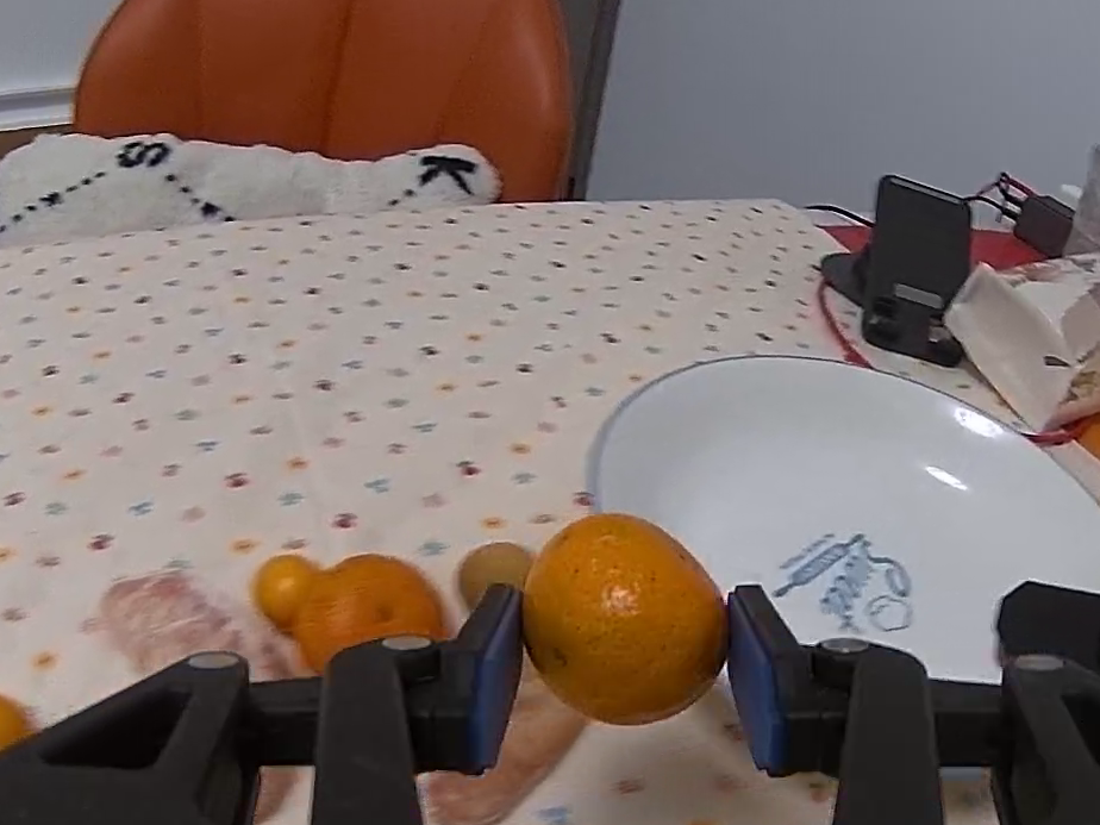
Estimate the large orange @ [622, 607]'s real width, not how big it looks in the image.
3.5 cm
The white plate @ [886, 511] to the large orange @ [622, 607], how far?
23.4 cm
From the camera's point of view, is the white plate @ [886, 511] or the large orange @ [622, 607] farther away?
the white plate
